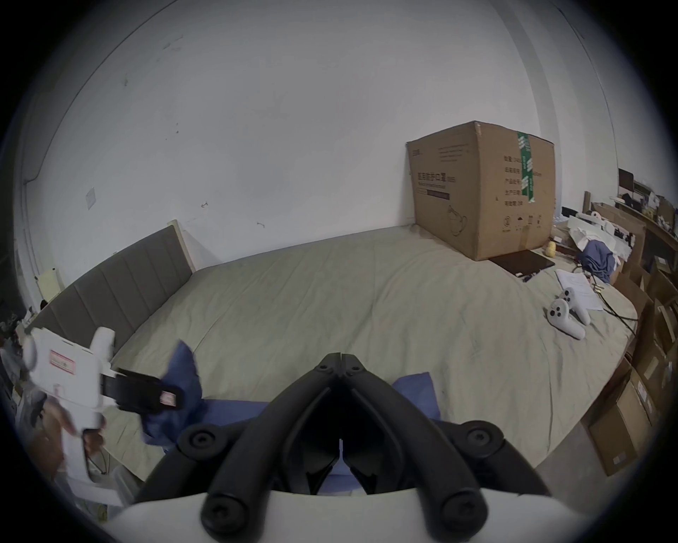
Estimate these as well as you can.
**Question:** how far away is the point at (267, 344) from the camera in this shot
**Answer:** That's 44.9 centimetres.

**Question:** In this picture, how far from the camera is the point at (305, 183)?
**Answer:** Estimated at 103.2 centimetres.

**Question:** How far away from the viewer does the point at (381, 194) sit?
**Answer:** Close to 108.8 centimetres.

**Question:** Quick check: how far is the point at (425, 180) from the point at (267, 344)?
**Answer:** It's about 98.4 centimetres.

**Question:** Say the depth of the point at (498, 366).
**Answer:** I'd estimate 26.8 centimetres.

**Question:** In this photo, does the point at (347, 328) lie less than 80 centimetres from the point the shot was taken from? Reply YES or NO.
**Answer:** YES

